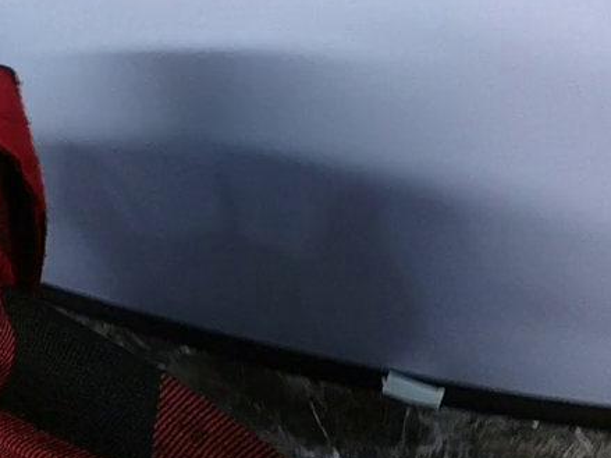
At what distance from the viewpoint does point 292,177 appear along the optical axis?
34.2 centimetres

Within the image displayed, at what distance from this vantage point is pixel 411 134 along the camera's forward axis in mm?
287

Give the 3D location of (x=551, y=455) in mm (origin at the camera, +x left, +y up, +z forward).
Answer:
(-234, -215, 376)

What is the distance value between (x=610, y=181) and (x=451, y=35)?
5.37 inches

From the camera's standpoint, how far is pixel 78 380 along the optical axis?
9.0 cm

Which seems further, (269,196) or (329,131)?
(269,196)

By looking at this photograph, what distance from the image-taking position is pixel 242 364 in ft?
1.592

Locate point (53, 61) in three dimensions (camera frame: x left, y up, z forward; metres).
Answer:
(0.201, 0.134, 0.329)

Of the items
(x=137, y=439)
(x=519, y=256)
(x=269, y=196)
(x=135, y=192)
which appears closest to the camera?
(x=137, y=439)

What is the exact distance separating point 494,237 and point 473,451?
8.53 inches

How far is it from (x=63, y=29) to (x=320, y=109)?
0.205 m

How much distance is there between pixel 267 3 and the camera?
0.830 ft

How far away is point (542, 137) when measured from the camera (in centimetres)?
25.6

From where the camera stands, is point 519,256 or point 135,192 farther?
point 135,192

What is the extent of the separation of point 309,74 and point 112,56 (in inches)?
5.85

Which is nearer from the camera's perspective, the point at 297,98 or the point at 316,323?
the point at 297,98

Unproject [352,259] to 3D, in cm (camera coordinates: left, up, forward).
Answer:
(-3.8, -2.5, 38.2)

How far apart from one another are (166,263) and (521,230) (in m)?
0.335

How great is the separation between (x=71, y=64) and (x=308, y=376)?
0.368 m

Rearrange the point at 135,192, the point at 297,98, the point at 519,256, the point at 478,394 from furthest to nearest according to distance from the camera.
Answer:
the point at 478,394
the point at 135,192
the point at 519,256
the point at 297,98

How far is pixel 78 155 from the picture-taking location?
1.308 feet

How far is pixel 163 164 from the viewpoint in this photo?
37.4cm

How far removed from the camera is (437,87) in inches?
10.15
